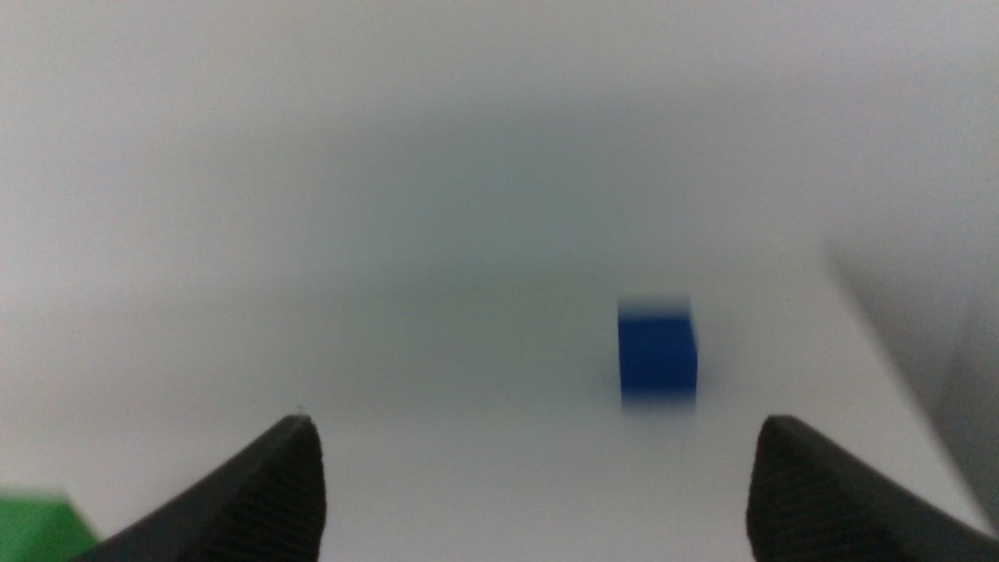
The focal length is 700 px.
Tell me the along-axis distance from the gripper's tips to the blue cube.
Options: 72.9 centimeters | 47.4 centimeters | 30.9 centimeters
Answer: 30.9 centimeters
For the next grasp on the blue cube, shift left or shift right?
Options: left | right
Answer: right
